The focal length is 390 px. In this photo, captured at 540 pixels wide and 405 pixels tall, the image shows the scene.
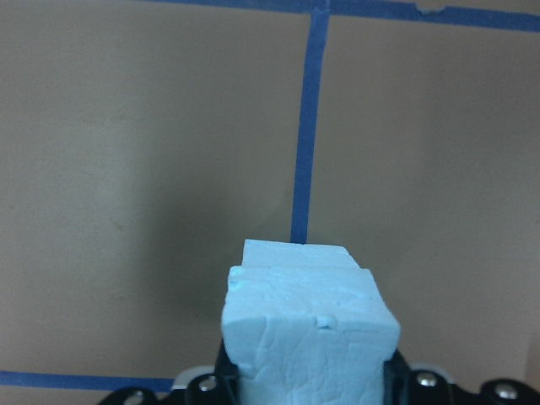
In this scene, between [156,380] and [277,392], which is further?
[156,380]

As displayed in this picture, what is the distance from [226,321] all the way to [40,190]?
16.8 centimetres

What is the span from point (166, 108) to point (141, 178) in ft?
0.145

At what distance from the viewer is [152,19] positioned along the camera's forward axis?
22.1 centimetres

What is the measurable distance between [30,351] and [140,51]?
200mm

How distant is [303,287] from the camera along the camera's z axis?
0.501 ft

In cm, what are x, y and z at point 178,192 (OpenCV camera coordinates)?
(-5.7, -0.7, 23.6)

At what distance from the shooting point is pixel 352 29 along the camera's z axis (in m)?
0.223

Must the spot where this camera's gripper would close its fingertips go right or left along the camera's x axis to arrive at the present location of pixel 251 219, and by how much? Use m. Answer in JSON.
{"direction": "left", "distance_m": 0.025}

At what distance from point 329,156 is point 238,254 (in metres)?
0.082

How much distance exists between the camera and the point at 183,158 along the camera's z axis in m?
0.233

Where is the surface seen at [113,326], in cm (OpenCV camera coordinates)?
(-10.1, 7.7, 24.8)

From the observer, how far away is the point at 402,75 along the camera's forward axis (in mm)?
227

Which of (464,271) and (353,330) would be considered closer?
(353,330)

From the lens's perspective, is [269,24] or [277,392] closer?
[277,392]

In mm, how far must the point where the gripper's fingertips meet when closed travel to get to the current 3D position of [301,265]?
50

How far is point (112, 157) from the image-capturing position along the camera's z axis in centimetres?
23.2

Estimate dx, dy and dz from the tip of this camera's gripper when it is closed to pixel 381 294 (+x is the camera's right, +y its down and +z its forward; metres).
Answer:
(0.057, 0.000, 0.088)

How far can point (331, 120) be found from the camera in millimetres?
231

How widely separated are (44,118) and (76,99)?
2.2 centimetres

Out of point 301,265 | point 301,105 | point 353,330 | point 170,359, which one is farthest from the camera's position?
point 170,359

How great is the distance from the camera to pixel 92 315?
247 millimetres

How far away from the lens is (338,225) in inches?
9.48

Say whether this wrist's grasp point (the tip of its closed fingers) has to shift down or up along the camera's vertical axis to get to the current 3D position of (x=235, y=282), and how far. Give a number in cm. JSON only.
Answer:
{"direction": "up", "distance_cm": 2.7}

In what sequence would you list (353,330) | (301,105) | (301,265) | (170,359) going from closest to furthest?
(353,330) → (301,265) → (301,105) → (170,359)

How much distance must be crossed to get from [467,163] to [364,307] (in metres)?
0.142

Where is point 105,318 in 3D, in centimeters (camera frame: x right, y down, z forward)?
(-10.6, 7.2, 24.7)
